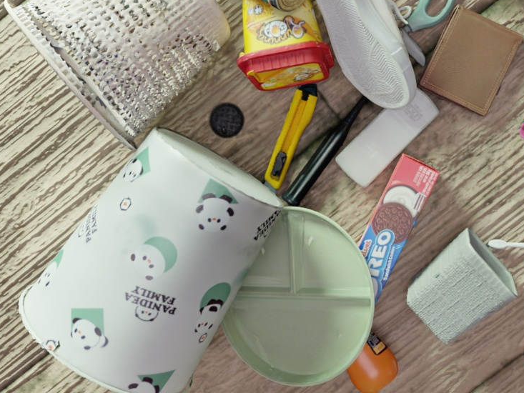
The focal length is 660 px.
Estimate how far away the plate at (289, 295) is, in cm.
85.3
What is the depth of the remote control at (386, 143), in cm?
87.9
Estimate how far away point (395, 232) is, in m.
0.838
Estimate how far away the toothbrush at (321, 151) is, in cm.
88.0
